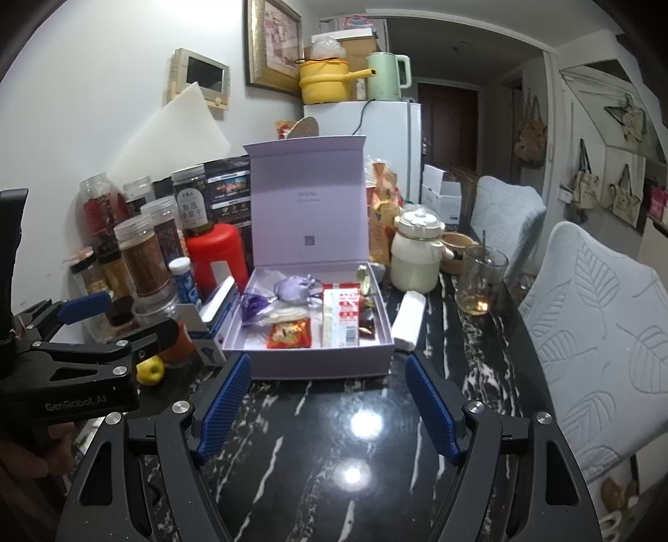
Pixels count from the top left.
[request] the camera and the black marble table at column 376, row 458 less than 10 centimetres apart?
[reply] nope
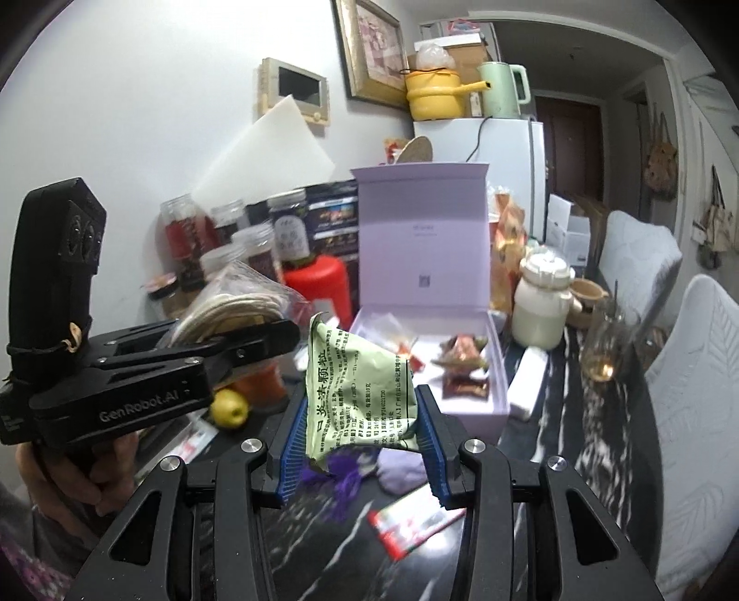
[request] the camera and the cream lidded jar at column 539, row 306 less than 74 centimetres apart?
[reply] yep
